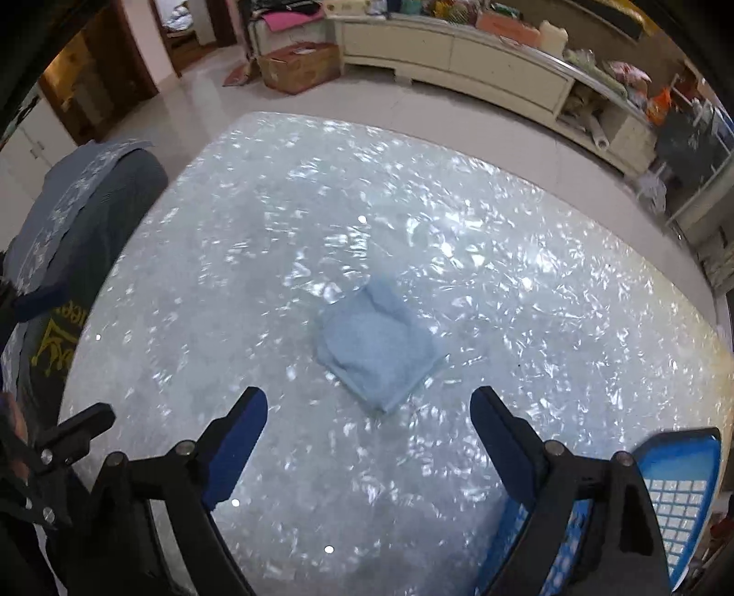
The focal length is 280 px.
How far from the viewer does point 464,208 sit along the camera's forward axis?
0.262 m

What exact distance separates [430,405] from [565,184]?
118.4 centimetres

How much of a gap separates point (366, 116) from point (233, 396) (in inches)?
46.12

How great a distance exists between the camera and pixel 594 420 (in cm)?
18.9

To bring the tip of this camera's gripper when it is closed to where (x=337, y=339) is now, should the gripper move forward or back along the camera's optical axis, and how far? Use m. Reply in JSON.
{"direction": "forward", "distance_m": 0.086}

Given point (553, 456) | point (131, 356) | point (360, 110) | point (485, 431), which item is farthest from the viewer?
point (360, 110)

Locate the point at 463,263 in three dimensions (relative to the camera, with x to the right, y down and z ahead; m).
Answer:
(0.084, -0.045, 0.241)

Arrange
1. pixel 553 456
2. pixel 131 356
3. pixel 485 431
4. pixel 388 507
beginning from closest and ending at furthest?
pixel 553 456
pixel 485 431
pixel 388 507
pixel 131 356

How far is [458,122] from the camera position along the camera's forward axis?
962mm

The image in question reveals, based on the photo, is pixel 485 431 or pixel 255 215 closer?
pixel 485 431

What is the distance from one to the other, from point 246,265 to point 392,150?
0.210 m

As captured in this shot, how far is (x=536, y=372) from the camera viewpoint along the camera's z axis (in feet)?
0.681

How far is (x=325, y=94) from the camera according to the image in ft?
3.417

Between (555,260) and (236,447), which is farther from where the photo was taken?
(555,260)

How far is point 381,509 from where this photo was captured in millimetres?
174

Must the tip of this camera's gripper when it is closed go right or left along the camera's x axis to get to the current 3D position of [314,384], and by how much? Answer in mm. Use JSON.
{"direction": "left", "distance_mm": 43}

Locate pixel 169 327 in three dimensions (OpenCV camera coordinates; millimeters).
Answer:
(-191, 13, 221)

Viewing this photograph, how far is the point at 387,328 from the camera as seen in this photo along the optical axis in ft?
0.705

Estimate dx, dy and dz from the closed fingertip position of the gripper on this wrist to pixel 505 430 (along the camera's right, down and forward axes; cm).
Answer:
(4.3, 0.1, -5.2)

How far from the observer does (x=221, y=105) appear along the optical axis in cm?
108.9

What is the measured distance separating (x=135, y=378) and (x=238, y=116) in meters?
1.377

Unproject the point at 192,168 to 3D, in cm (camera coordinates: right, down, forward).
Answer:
(-24.4, -20.1, 29.4)

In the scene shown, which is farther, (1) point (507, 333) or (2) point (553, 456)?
(1) point (507, 333)

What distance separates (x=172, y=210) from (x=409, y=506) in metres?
0.399

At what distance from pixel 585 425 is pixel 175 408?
14.67 inches

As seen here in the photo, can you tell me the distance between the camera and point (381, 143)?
0.295m

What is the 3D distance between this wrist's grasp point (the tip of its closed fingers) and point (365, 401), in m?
0.078
